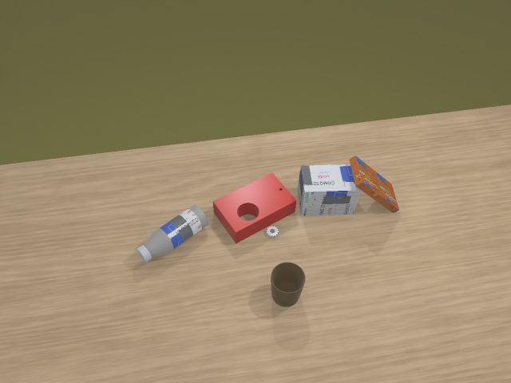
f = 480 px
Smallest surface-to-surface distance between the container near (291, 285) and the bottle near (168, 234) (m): 0.172
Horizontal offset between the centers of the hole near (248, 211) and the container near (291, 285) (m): 0.168
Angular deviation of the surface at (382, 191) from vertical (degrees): 45
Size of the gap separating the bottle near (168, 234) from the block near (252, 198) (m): 0.029
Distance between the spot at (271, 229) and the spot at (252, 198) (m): 0.072
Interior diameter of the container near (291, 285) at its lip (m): 0.056
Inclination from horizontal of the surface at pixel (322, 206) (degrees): 90
